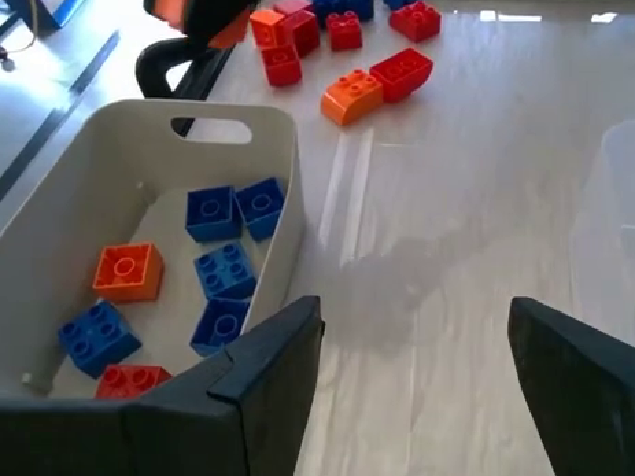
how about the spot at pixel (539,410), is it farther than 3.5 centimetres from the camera Yes
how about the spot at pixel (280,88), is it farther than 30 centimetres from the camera Yes
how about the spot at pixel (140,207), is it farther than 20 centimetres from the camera Yes
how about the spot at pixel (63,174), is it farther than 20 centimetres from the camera Yes
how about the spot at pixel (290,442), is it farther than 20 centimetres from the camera No
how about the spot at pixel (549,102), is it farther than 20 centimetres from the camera Yes
